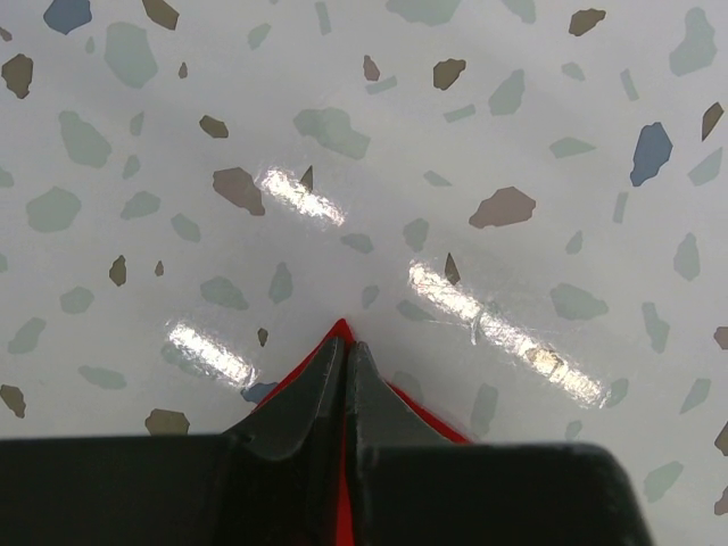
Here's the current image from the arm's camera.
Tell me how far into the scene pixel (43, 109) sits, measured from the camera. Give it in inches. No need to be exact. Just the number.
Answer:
6
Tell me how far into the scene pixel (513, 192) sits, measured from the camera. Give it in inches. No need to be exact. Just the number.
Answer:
6
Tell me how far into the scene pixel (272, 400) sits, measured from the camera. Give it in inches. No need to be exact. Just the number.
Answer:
4
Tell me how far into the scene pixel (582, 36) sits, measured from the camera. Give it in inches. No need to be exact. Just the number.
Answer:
6
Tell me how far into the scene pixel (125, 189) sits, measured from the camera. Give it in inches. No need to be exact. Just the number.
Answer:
6
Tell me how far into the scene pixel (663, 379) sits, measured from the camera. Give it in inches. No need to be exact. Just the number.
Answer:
6
